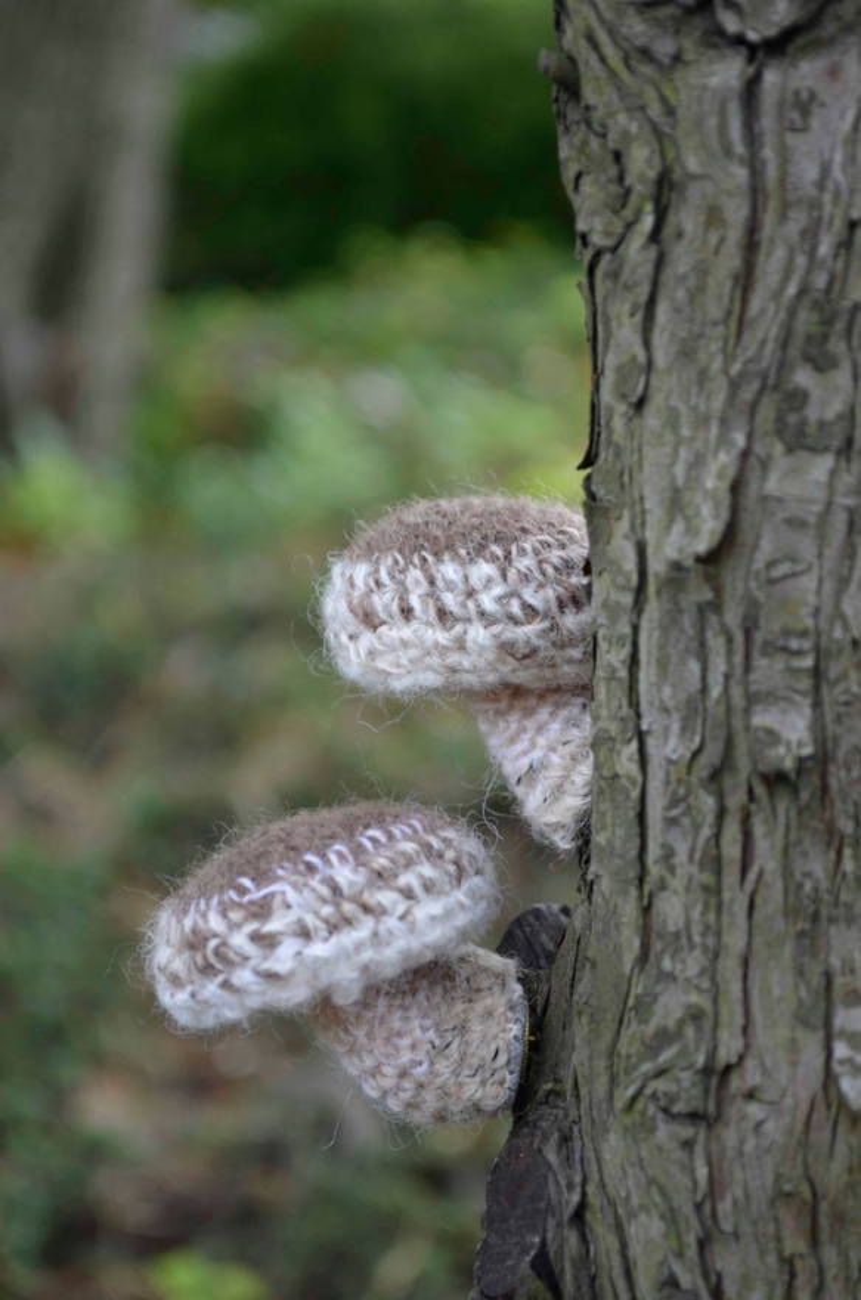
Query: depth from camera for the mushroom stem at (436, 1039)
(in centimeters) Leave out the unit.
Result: 32
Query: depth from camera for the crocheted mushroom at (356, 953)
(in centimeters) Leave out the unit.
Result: 29
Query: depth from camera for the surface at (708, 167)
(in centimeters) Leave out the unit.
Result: 27
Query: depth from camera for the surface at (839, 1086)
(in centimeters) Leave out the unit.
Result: 28
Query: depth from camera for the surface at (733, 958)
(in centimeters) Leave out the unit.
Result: 29
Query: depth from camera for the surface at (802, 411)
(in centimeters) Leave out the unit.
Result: 27
